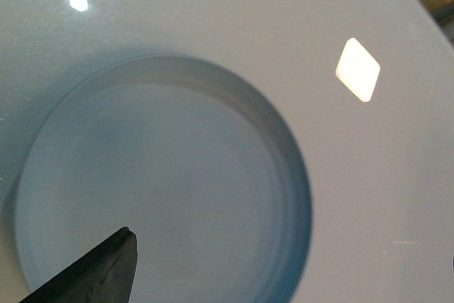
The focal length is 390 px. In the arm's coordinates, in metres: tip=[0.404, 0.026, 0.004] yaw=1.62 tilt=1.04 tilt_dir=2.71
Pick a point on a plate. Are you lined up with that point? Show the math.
Plate: pixel (165, 148)
Spot straight below the gripper: (87, 273)
Gap right in the image ~ 0.036 m
Gap up in the image ~ 0.086 m
Image right, in the arm's axes = (cos(yaw), sin(yaw)) = (cos(1.62), sin(1.62)) = (-0.049, 0.999)
Image up, in the arm's axes = (-sin(yaw), cos(yaw)) = (-0.999, -0.049)
Move = gap right * image right + gap up * image up = 0.036 * (-0.049, 0.999) + 0.086 * (-0.999, -0.049) = (-0.088, 0.032) m
New position = tip + move = (0.404, 0.026) + (-0.088, 0.032) = (0.316, 0.058) m
Distance to move = sqrt((-0.088)**2 + 0.032**2) = 0.094 m
Lined up (within 0.02 m)? 0.094 >= 0.02, so no
